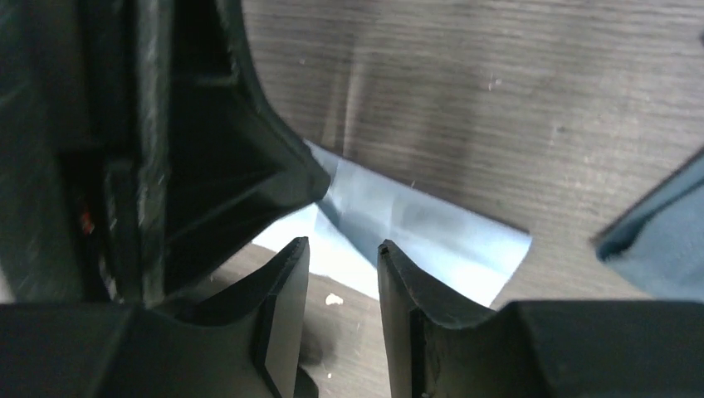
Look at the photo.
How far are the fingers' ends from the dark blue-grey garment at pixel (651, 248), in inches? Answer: about 4.3 inches
